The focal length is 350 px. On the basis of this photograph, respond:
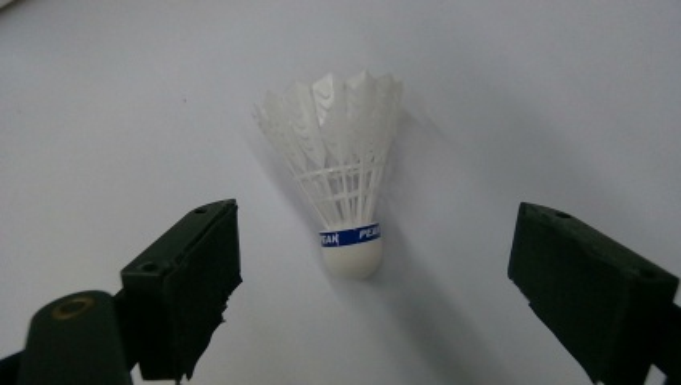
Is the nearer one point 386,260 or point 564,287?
point 564,287

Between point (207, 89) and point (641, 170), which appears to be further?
point (207, 89)

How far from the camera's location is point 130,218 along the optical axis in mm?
183

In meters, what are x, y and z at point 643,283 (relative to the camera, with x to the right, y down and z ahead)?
(0.053, 0.016, 0.060)

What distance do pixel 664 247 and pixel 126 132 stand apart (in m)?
0.27

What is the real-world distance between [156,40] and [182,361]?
0.21m

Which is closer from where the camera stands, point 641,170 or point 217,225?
point 217,225

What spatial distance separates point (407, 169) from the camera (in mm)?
168

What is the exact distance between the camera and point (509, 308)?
146 mm

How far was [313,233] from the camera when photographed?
16.7 cm

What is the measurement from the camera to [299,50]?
195mm

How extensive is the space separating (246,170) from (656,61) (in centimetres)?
20.6

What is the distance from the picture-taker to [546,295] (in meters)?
0.08

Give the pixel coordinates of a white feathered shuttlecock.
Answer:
[341, 185]

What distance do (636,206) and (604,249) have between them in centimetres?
11.0

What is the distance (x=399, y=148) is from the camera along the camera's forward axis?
0.563 ft

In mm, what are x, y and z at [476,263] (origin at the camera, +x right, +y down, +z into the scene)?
(60, 31, 152)

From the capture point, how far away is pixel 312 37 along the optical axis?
0.642 feet
